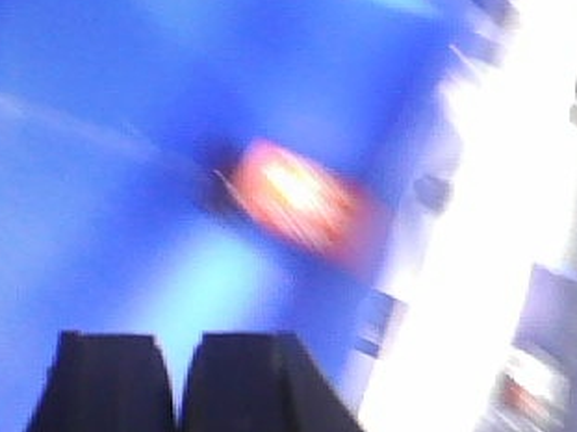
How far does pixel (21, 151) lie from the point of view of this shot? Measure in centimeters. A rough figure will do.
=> roughly 57 cm
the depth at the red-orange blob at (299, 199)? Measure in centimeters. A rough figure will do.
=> roughly 55 cm
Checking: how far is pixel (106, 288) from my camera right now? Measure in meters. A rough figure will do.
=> roughly 0.50 m
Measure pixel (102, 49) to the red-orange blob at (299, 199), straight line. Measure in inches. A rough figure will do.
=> roughly 6 in
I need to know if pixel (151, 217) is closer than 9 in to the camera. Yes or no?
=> no
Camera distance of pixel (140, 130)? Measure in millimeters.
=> roughly 599 mm
